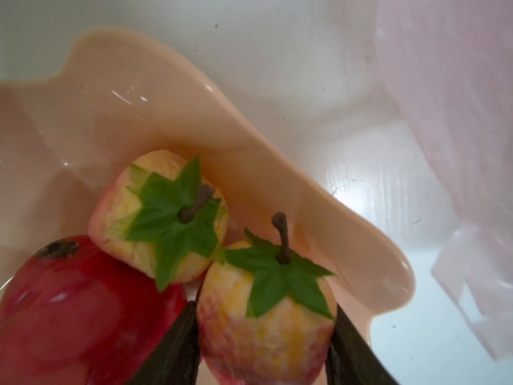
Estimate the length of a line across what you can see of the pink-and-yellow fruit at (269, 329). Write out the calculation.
Actual size ~ 4.6 cm
Edge pixels: (197, 318), (330, 339)
Size in pixels = sqrt((330 - 197)**2 + (339 - 318)**2) = 135 px
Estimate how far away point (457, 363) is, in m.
0.184
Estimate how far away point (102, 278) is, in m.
0.089
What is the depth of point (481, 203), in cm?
12.7
